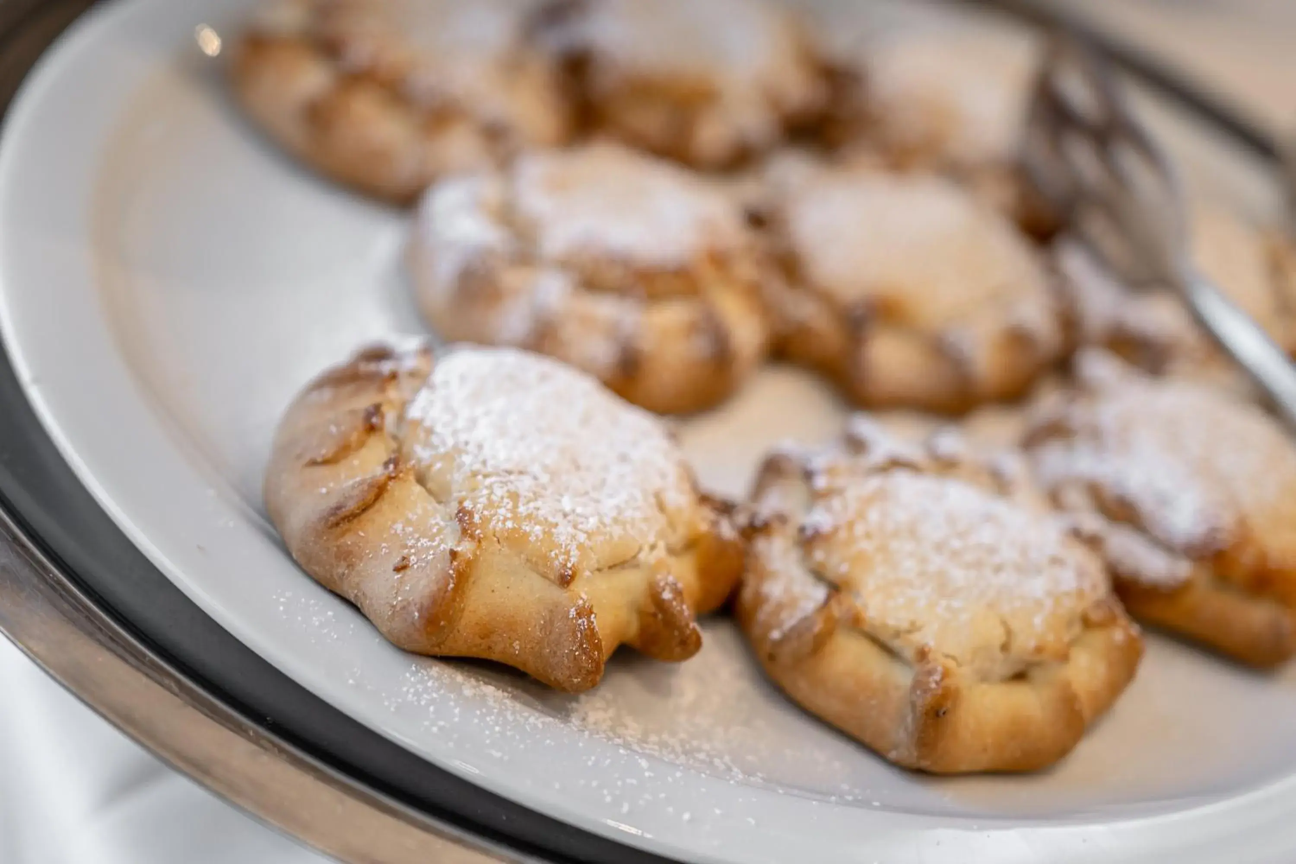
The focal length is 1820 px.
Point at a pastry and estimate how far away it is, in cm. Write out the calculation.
Pixel: (499, 510)
Endpoints: (277, 436), (729, 588)
Apparent size = sqrt((729 - 277)**2 + (588 - 436)**2) = 477 px
Real size ~ 7.9 cm
Distance from the camera = focal length * real size / apparent size = 1820 * 7.9 / 477 = 30.1 cm
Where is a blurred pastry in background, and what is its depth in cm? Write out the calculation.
Pixel: (599, 272)
Endpoints: (417, 220), (767, 322)
Apparent size = sqrt((767 - 417)**2 + (322 - 220)**2) = 365 px
Real size ~ 7.4 cm
Distance from the camera = focal length * real size / apparent size = 1820 * 7.4 / 365 = 36.9 cm
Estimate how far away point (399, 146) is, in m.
0.392
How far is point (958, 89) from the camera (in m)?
0.453
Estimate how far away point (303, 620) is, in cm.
28.8
